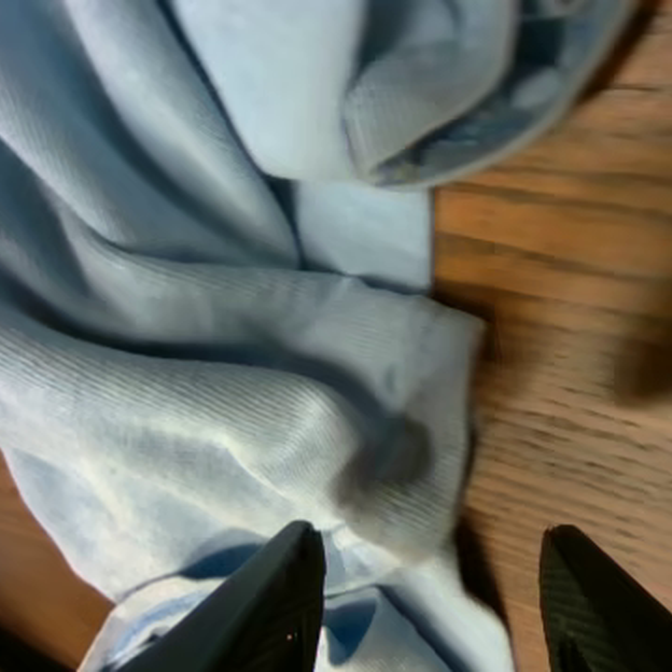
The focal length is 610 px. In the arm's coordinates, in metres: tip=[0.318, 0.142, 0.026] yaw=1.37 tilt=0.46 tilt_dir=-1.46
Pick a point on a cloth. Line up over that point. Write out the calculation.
Cloth: pixel (133, 249)
Where the gripper would land: (506, 419)
Error right in the image ~ -0.064 m
Error up in the image ~ 0.035 m
Image right, in the arm's axes = (cos(yaw), sin(yaw)) = (cos(1.37), sin(1.37)) = (0.199, 0.980)
Image up, in the arm's axes = (-sin(yaw), cos(yaw)) = (-0.980, 0.199)
Move = error right * image right + error up * image up = -0.064 * (0.199, 0.980) + 0.035 * (-0.980, 0.199) = (-0.047, -0.056) m
Target = tip + move = (0.318, 0.142) + (-0.047, -0.056) = (0.271, 0.086) m
Length of the move = sqrt((-0.047)**2 + (-0.056)**2) = 0.073 m
Lined up to begin with (within 0.02 m)? 0.073 >= 0.02, so no
